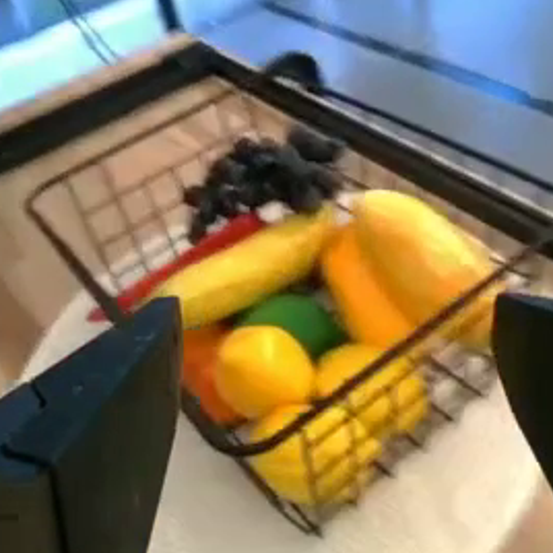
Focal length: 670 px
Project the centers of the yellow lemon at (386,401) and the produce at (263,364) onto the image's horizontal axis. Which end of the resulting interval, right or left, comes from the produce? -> left
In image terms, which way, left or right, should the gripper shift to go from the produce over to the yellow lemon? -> right
